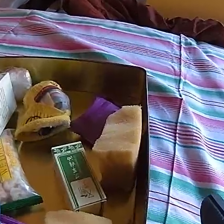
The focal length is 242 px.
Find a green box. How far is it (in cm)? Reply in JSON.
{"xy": [77, 175], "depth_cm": 20.9}
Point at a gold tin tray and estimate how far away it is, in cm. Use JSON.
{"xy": [144, 175], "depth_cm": 20.0}
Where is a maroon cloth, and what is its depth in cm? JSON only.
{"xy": [218, 30], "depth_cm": 44.9}
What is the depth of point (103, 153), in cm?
19.9
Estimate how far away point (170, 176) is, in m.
0.244
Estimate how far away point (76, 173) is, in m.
0.211
